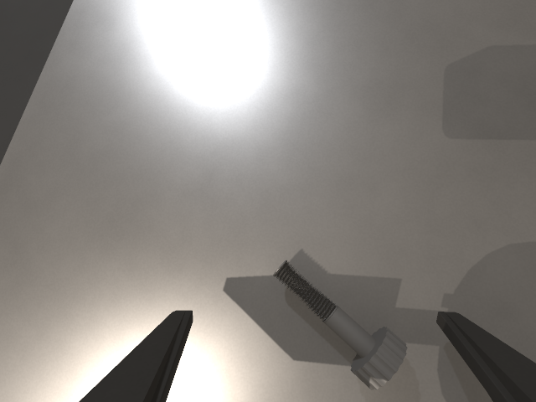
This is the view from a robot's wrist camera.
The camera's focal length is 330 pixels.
how far is the bolt at pixel (371, 350) off the gripper centerline, left or right in centimeters? Use signs: + is left. Answer: -1.8
how far should the hand go to the side and up or down to be in front of pixel (97, 86)
[centimeters] Positive means left and up. Answer: [10.0, 7.5]
What distance along the pointing axis separates the jaws from pixel (392, 29) in centimeters? Answer: 7.0
What is the fingertip distance to pixel (481, 200) in centimeters? Answer: 7.9
